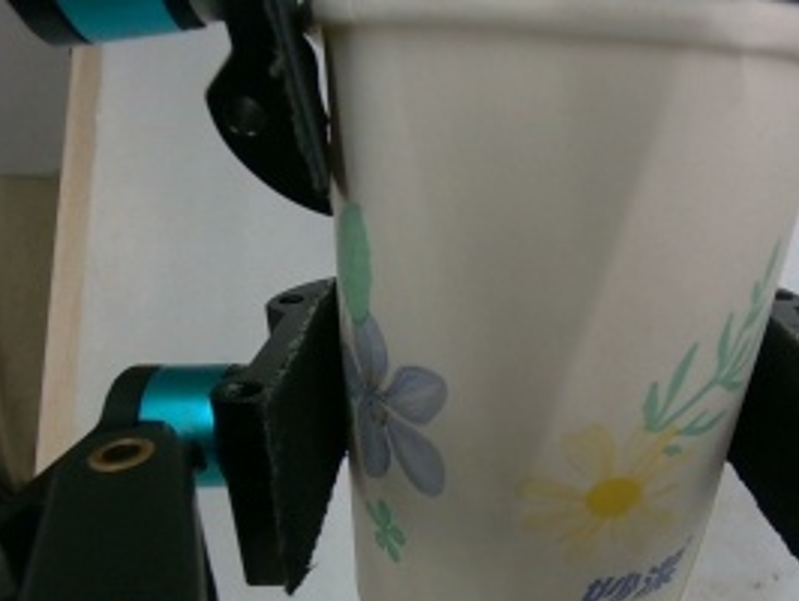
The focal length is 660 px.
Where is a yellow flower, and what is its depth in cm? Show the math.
Position in the image: (611, 506)
Edges: (521, 491), (671, 491)
Size in the image = 671 - 521 = 150 px
Actual size ≈ 1.6 cm
Depth = focal length * actual size / size in the image = 660 * 1.6 / 150 = 7.0 cm
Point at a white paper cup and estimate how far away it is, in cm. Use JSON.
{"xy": [578, 139], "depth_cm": 5.0}
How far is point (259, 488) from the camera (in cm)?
6.2
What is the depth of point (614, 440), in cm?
6.2
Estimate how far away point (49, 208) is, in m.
0.308
